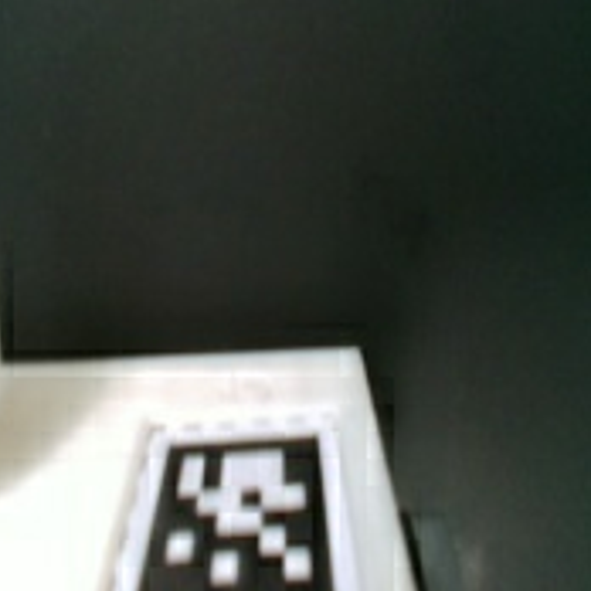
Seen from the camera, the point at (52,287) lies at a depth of 0.094 meters.
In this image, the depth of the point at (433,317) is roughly 0.097 meters.
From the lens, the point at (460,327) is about 0.098 meters away.
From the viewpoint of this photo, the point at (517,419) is 0.101 meters away.
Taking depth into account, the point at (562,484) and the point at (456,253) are 0.034 meters apart.
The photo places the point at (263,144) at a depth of 0.091 meters.
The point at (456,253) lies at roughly 0.095 meters from the camera.
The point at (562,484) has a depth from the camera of 0.104 meters.
